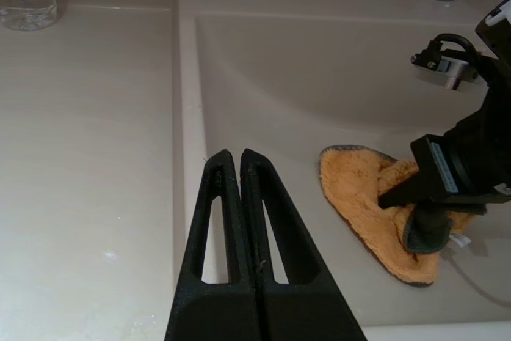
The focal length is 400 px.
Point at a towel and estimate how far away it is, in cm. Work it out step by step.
Pixel: (403, 233)
Endpoints: (320, 166), (445, 245)
Apparent size = √((445 - 320)² + (245 - 166)²) = 148 px
True size ≈ 13.6 cm
Depth = focal length · true size / apparent size = 400 · 13.6 / 148 = 36.8 cm
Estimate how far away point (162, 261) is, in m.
0.28
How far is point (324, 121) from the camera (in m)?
0.48
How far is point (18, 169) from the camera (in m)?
0.33
